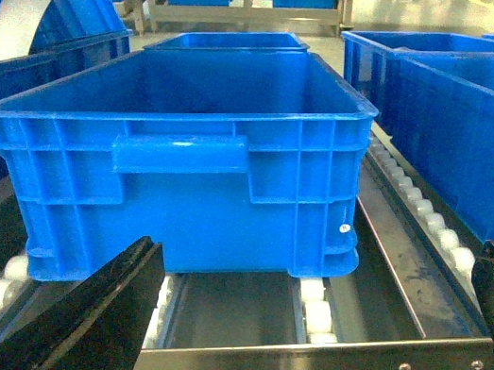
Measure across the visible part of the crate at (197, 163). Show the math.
Real size ~ 29.5 cm
Endpoints: (8, 166), (360, 161)
Size in the image = sqrt((360 - 8)**2 + (166 - 161)**2) = 352 px
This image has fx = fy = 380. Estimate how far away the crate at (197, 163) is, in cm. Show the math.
Depth = focal length * real size / size in the image = 380 * 29.5 / 352 = 31.8 cm
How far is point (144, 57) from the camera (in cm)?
68.4
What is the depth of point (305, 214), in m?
0.34
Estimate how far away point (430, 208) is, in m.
0.52
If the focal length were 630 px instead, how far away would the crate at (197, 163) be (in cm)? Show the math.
Depth = focal length * real size / size in the image = 630 * 29.5 / 352 = 52.8 cm
